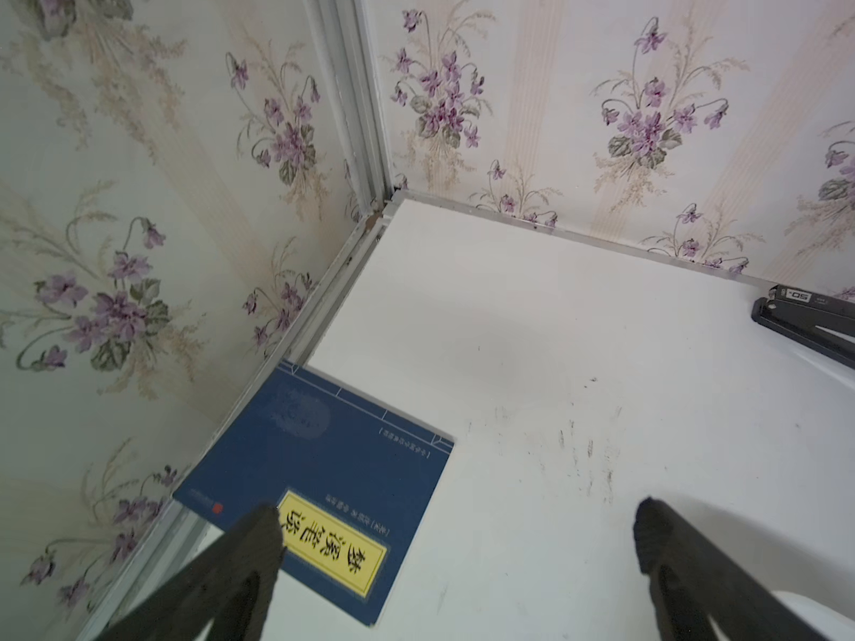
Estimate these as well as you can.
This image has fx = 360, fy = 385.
Operator: gripper close to the yellow label: should it move right or left to line up?
Robot: Left
Operator: Would the fingertips go beyond being level with the yellow label if the gripper moved 20 centimeters the way it points?
Robot: Yes
